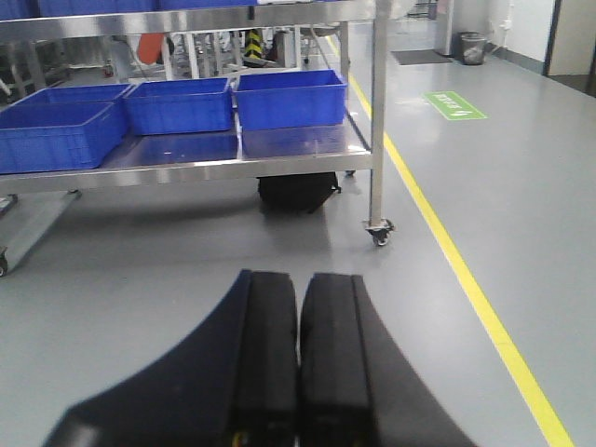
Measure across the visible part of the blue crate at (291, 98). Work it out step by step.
Real span ≈ 43.4 cm
Opposite edges: (237, 103), (345, 95)
Span in the image = √((345 − 237)² + (103 − 95)²) = 108 px
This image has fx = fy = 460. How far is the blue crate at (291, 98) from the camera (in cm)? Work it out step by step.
Depth = focal length × real span ÷ span in the image = 460 × 43.4 ÷ 108 = 184.9 cm
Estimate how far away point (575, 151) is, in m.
2.518
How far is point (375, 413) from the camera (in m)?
0.072
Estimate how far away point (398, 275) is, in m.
1.591
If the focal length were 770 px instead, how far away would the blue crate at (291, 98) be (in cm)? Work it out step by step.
Depth = focal length × real span ÷ span in the image = 770 × 43.4 ÷ 108 = 309.4 cm
